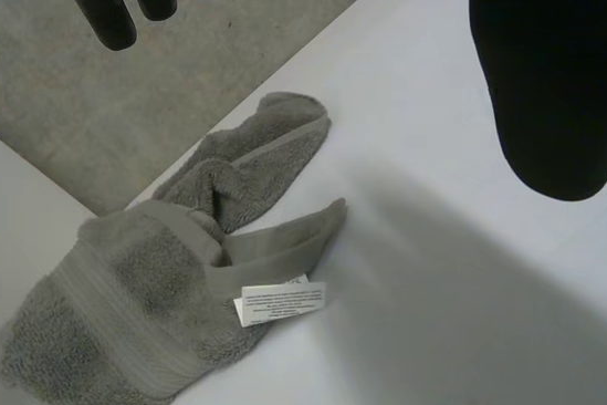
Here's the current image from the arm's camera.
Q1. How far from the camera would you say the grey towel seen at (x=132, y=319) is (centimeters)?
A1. roughly 29.8 centimeters

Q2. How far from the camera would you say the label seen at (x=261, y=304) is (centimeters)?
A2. roughly 23.5 centimeters

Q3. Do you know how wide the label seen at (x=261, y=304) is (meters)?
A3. roughly 0.017 meters

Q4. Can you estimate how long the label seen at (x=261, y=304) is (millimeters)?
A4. roughly 50 millimeters

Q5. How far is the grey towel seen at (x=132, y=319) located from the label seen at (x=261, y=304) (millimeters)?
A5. roughly 117 millimeters

